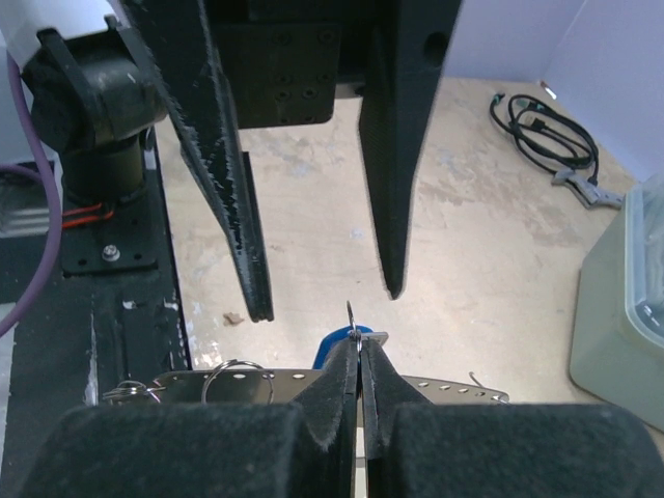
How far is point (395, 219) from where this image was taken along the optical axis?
5.57 inches

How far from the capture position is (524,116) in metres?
0.739

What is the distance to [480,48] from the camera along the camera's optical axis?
79.0cm

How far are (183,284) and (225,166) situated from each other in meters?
0.288

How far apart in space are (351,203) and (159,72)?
394mm

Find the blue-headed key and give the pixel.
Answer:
(333, 341)

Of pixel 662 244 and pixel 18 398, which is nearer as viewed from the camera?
pixel 18 398

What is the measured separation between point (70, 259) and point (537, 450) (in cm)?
41.3

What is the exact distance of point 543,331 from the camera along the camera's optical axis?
1.440 ft

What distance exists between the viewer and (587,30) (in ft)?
2.571

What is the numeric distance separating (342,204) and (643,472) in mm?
475

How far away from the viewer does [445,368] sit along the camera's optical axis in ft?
1.273

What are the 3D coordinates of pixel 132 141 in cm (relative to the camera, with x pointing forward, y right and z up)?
(38.9, -16.6, 8.9)

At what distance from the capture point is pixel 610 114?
29.79 inches

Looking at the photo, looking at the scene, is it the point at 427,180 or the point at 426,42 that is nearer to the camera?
the point at 426,42

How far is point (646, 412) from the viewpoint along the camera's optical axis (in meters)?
0.371

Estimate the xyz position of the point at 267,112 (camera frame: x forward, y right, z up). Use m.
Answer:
(0.173, -0.024, 0.051)

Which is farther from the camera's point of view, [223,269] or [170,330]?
[223,269]
